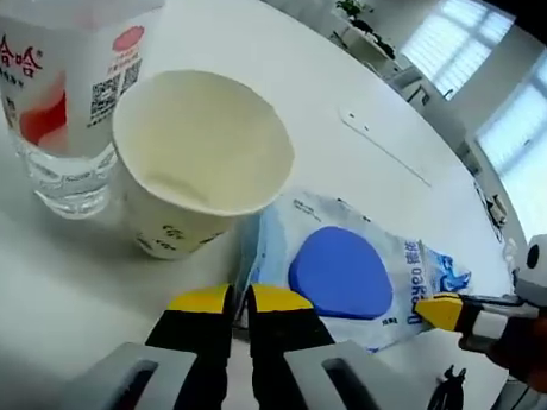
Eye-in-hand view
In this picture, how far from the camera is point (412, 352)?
~19.4 centimeters
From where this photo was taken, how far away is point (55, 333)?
~7.3 centimeters
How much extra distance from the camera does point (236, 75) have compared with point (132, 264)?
~15.0 centimeters
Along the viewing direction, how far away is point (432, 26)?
~261.4 centimeters
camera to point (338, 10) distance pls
~255.3 centimeters
